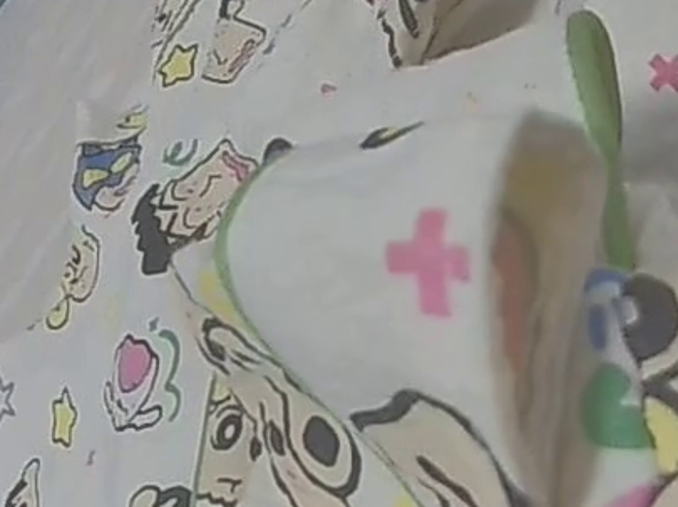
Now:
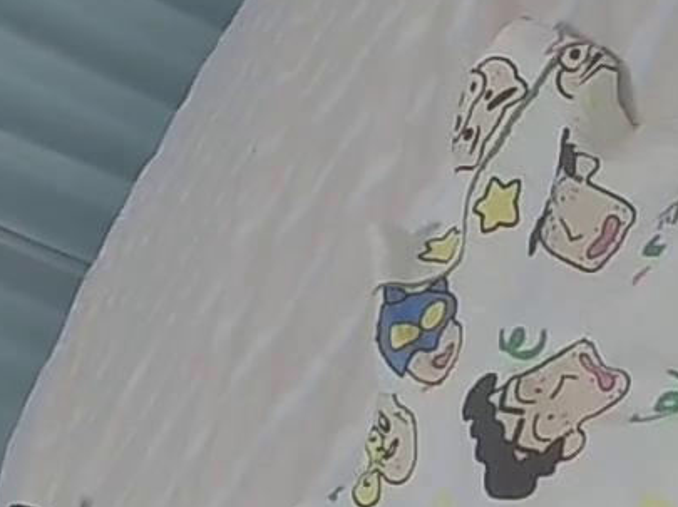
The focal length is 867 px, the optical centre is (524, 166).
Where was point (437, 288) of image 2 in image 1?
[128, 143]
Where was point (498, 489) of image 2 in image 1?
[151, 267]
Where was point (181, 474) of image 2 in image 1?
out of view
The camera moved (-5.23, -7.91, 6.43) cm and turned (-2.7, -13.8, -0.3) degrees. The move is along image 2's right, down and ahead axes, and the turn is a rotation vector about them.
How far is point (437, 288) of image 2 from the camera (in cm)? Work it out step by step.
Same point in image 1: (128, 143)
Lens distortion: too large to triangulate
Depth by eye: about 33.6 cm
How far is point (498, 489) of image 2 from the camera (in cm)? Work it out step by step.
Same point in image 1: (151, 267)
Lens distortion: too large to triangulate
Depth by eye: about 26.3 cm
